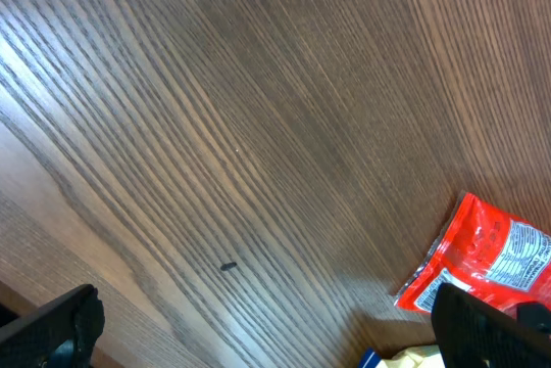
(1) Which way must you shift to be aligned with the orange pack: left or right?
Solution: right
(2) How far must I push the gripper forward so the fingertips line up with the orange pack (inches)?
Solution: 4.8 in
